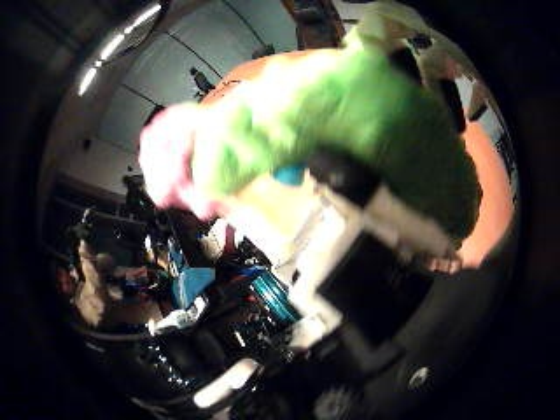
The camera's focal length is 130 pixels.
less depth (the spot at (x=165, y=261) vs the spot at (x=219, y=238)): the spot at (x=165, y=261)
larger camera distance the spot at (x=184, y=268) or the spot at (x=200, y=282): the spot at (x=184, y=268)
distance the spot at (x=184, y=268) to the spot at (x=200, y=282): 0.188 meters
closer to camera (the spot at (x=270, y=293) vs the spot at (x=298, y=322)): the spot at (x=298, y=322)
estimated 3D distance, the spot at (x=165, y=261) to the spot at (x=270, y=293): 0.743 meters
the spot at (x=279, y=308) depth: 0.434 meters
